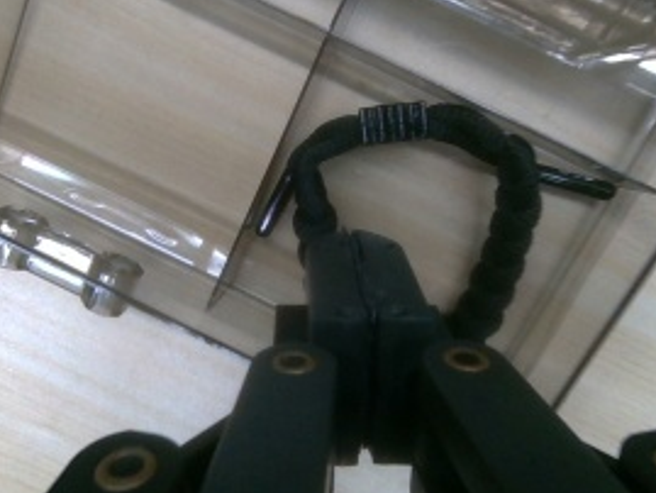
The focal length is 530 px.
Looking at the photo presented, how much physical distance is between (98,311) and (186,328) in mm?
24

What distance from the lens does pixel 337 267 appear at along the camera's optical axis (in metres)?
0.092

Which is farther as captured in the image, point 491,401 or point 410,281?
point 410,281

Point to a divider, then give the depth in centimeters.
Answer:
[291, 140], 12.6 centimeters

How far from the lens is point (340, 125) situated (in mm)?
118

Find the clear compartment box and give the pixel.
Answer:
(149, 103)

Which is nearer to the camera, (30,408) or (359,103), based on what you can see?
(359,103)

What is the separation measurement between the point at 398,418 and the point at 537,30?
91 mm

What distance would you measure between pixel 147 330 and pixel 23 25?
0.082 meters

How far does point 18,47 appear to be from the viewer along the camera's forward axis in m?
0.125

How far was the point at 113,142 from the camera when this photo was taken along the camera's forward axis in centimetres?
12.9

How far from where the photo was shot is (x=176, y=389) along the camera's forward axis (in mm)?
142

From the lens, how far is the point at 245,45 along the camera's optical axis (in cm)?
12.2

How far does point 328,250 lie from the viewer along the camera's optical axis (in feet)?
0.321

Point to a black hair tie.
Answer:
(415, 196)

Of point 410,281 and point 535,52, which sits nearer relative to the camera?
point 410,281

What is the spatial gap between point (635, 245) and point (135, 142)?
122 millimetres

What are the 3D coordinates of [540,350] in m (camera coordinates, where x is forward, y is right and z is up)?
(0.134, 0.052, -0.026)

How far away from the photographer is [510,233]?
0.096 metres

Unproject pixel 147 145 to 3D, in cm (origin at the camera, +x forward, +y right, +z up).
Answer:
(12.8, -4.5, 2.5)
